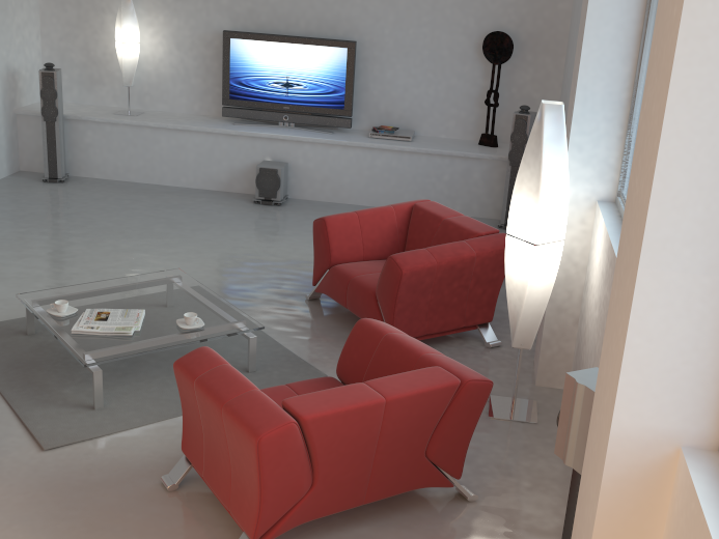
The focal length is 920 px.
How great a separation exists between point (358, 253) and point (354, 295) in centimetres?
49

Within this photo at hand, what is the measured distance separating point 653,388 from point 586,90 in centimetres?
284

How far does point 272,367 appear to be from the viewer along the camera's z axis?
5.64 meters

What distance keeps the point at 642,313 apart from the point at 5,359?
422cm

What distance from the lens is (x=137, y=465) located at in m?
4.53

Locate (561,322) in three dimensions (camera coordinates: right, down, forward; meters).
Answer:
(1.21, 0.32, 5.47)

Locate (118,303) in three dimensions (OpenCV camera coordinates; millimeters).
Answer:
(-1483, 208, 5713)

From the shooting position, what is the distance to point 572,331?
547 cm

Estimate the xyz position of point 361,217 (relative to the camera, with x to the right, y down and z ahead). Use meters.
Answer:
(0.02, -0.37, 6.49)

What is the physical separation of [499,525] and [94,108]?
7.21 m

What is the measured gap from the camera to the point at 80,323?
530 cm

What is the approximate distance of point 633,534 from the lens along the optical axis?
270 cm

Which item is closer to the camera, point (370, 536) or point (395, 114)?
point (370, 536)

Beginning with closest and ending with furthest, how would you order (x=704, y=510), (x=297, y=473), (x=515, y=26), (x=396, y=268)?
(x=704, y=510), (x=297, y=473), (x=396, y=268), (x=515, y=26)

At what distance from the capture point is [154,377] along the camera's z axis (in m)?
5.41

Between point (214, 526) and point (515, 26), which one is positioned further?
point (515, 26)

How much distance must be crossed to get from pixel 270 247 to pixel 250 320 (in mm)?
2339

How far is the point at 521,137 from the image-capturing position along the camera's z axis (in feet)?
27.8

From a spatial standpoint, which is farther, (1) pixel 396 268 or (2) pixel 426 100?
(2) pixel 426 100

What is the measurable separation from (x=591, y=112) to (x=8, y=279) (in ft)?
14.2

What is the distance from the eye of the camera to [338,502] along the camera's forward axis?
3.94 m

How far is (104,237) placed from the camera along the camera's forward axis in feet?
25.7

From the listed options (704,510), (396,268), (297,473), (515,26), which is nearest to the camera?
(704,510)
